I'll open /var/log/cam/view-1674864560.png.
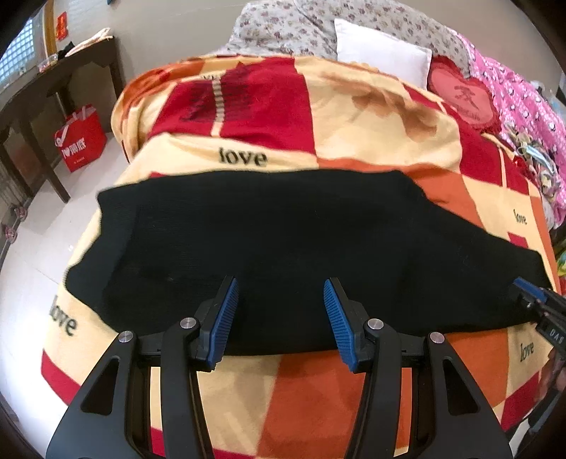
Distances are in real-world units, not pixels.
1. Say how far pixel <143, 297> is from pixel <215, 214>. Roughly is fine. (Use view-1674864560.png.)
~8 cm.
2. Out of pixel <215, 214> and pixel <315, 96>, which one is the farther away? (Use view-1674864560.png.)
Pixel <315, 96>.
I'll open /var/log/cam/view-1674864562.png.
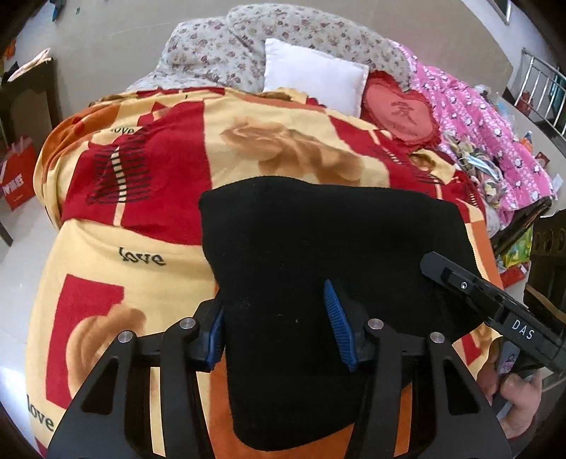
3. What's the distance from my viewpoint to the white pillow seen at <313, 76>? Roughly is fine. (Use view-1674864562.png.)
~60 cm.
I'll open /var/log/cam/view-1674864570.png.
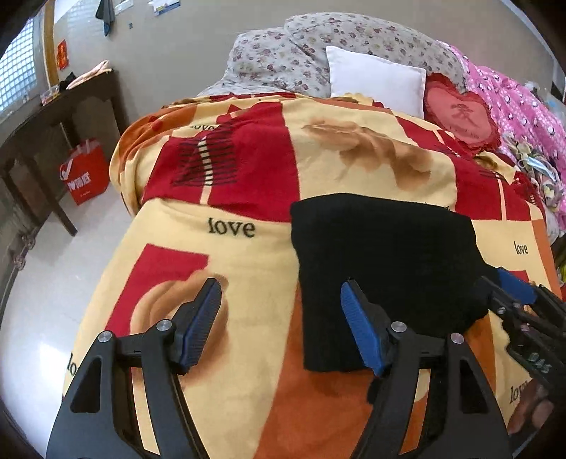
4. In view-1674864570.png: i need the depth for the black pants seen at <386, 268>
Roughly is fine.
~16 cm.
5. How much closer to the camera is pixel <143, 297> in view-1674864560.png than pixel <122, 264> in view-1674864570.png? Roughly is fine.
9 cm.
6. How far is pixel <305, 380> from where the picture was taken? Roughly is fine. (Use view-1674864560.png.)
~12 cm.
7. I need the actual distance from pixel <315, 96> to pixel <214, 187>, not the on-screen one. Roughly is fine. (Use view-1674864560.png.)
~20 cm.
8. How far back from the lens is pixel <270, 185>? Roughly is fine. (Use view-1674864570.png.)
~28 cm.
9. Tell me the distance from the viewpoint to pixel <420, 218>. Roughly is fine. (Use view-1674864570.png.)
~17 cm.
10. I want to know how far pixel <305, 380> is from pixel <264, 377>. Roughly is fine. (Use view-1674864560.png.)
~3 cm.
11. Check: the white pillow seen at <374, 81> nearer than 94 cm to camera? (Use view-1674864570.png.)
Yes.
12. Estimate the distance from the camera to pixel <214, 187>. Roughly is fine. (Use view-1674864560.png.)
~16 cm.
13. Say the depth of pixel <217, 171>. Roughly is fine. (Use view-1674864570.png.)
~30 cm.
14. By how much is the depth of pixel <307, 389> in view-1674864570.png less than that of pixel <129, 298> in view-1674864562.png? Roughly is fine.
3 cm.
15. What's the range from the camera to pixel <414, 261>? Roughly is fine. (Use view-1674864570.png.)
~16 cm.
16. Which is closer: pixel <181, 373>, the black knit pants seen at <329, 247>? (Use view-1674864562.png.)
Pixel <181, 373>.
